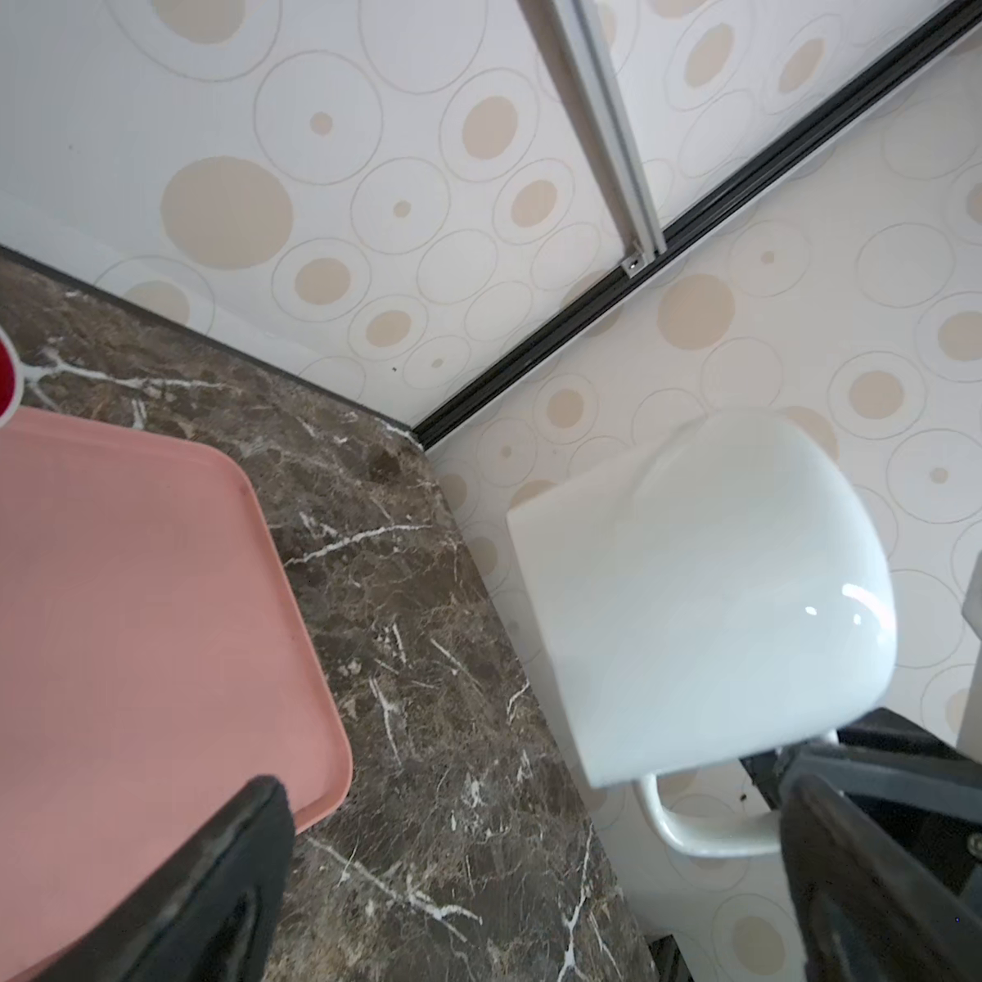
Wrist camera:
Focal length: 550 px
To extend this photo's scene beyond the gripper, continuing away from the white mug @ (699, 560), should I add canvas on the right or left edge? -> left
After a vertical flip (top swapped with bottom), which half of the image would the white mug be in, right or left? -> right
